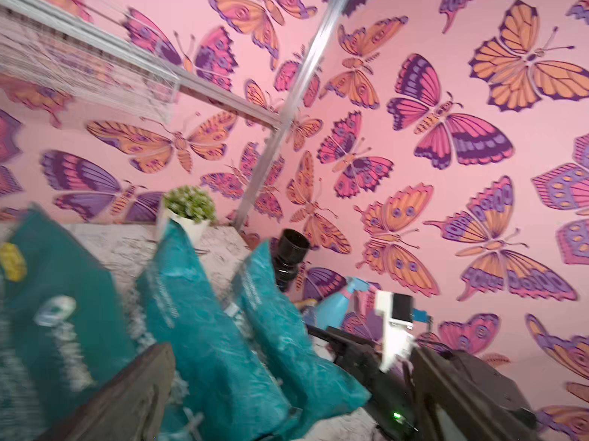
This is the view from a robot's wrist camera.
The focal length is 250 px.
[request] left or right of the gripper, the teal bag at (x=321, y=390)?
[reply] right
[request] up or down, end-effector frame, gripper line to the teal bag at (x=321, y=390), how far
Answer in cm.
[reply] 14.5 centimeters down
